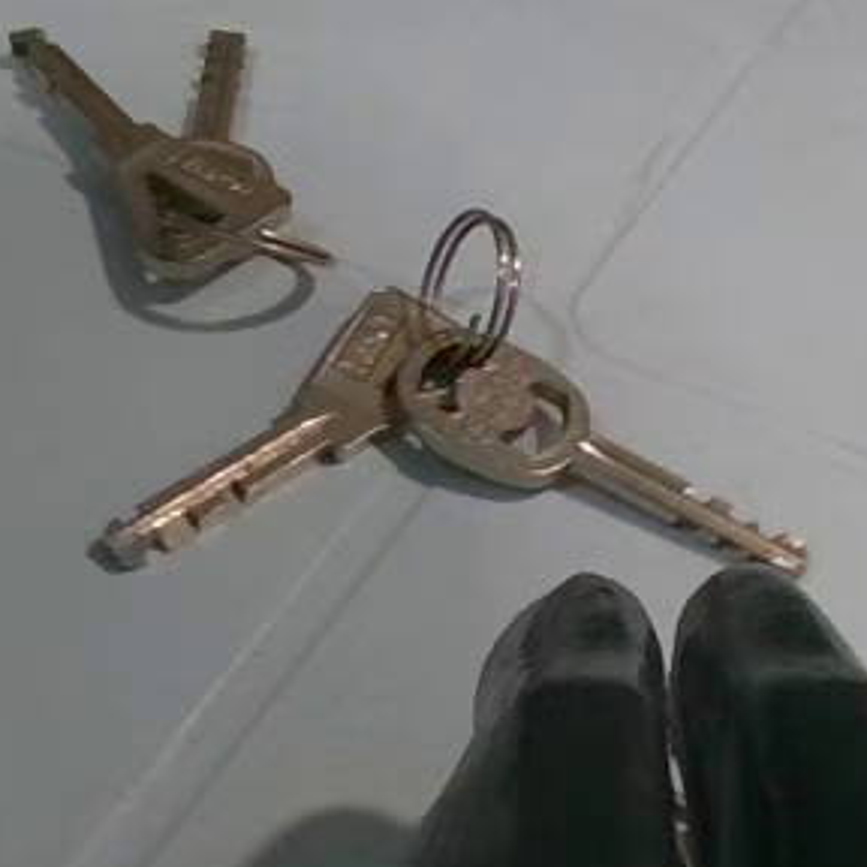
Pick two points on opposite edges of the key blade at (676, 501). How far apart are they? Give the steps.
Real size ≈ 3.0 cm
Edges: (576, 449), (803, 568)
Apparent size = √((803 - 576)² + (568 - 449)²) = 256 px
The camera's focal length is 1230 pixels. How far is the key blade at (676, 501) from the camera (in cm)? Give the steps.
Distance from the camera = focal length · real size / apparent size = 1230 · 3.0 / 256 = 14.4 cm
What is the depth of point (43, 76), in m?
0.17
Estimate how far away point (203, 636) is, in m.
0.12
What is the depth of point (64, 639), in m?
0.12
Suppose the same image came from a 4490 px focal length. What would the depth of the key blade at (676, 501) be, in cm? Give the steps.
Distance from the camera = focal length · real size / apparent size = 4490 · 3.0 / 256 = 52.6 cm
